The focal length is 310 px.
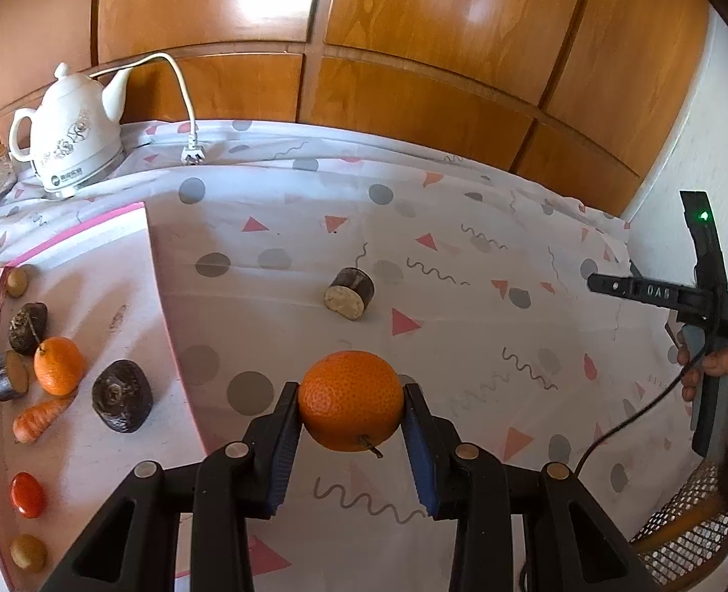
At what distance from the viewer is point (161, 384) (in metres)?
0.166

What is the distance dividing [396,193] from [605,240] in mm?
420

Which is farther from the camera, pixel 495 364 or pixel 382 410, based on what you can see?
pixel 495 364

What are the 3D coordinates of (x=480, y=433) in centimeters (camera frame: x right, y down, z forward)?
(8.6, 9.9, 20.0)

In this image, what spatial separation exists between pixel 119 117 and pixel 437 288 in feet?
1.625

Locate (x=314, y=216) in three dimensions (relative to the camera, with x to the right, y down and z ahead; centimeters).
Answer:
(-5.2, -8.5, 32.2)

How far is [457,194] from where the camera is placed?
0.395 metres

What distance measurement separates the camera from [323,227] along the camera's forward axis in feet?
1.024

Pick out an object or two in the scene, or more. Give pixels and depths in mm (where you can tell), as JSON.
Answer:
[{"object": "large dark fruit", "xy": [122, 394], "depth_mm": 133}, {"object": "tabletop", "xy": [454, 239], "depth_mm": 357}, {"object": "orange", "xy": [351, 399], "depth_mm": 93}, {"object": "white kettle", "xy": [72, 143]}, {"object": "pink-edged board", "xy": [126, 282], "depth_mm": 207}, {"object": "carrot", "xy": [39, 418]}]

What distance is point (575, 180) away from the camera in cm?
51.3

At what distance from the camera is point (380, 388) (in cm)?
9.7

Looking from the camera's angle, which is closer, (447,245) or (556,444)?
(556,444)

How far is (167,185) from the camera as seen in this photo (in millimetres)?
277

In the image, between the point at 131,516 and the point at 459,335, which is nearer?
the point at 131,516

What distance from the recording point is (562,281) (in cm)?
36.4

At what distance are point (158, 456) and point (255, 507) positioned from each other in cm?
13.1

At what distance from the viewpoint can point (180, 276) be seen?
0.743ft

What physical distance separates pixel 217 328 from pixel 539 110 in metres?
0.583
